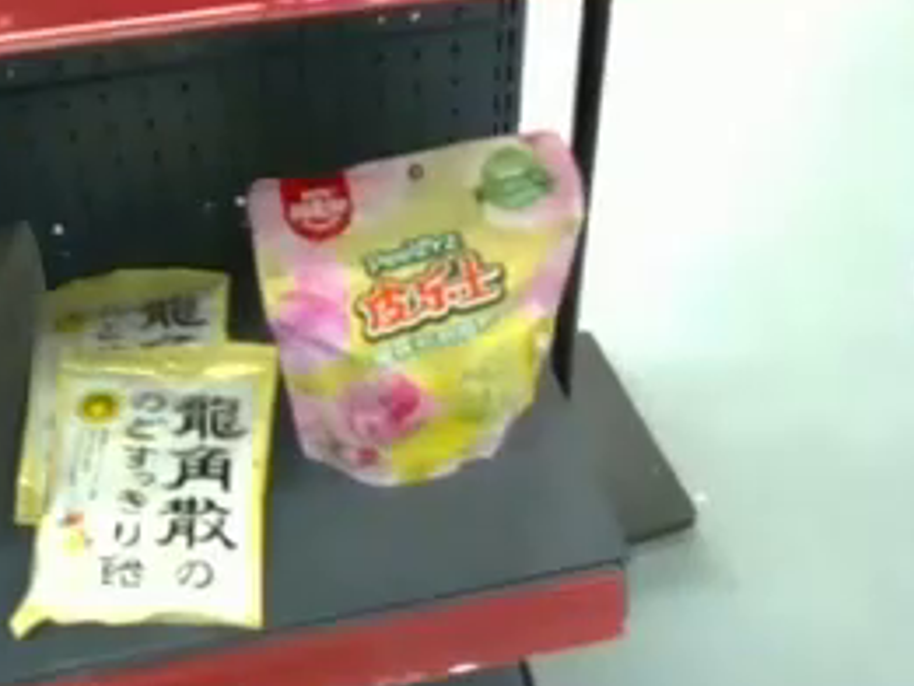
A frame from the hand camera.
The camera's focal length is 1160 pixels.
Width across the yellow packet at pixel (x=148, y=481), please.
Approx. 11.9 centimetres
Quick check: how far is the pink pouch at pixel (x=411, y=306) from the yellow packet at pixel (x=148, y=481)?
Approx. 18.3 centimetres
